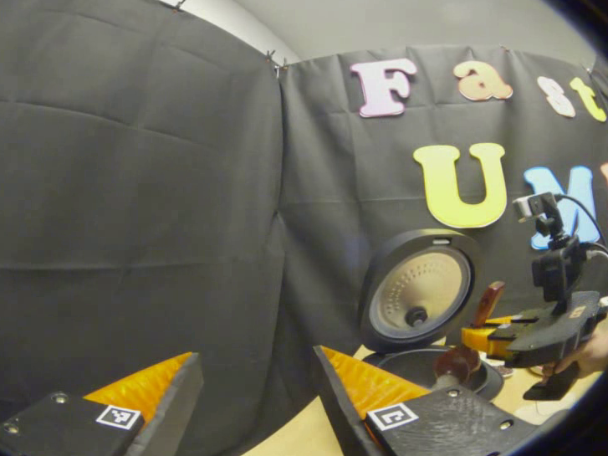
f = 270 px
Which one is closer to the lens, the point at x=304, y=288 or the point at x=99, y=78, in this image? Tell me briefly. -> The point at x=99, y=78 is nearer.
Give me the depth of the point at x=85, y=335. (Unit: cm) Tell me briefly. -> Maybe 42.8 cm.
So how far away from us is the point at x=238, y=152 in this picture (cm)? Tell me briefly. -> The point at x=238, y=152 sits about 93.0 cm away.
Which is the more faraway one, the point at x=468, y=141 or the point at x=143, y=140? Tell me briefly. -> The point at x=468, y=141 sits farther back.
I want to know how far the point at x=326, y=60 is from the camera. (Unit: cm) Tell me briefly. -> Somewhere near 112.7 cm.
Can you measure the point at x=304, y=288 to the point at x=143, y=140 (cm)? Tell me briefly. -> 81.2 cm
